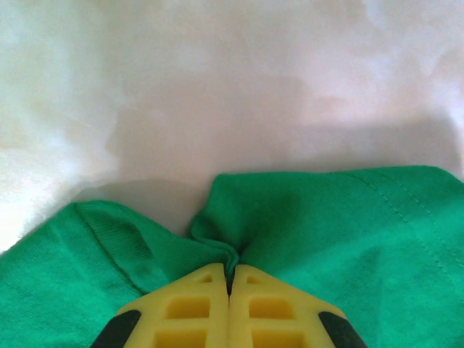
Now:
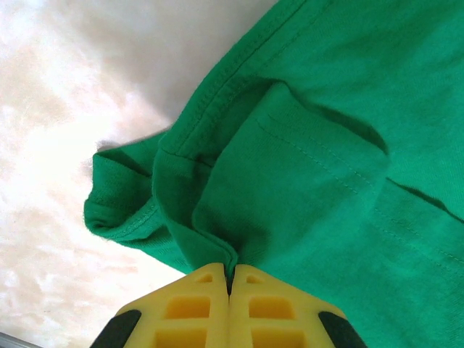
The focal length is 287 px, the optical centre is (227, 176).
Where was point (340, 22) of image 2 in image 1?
out of view
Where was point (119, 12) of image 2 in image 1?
out of view
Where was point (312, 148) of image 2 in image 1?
out of view
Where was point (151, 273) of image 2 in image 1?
out of view
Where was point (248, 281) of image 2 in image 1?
on the gripper
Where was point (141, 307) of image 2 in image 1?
on the gripper
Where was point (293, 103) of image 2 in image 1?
out of view
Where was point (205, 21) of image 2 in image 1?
out of view
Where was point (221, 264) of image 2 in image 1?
on the gripper
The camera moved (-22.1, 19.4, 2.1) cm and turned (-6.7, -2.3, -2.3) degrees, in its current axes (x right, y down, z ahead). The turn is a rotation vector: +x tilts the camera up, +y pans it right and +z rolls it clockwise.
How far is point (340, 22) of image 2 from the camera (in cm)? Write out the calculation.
Match in image 1: out of view, so can't triangulate
Depth by eye ≈ 11.4 cm
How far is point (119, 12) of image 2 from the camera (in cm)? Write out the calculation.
Match in image 1: out of view, so can't triangulate
Depth by eye ≈ 10.7 cm
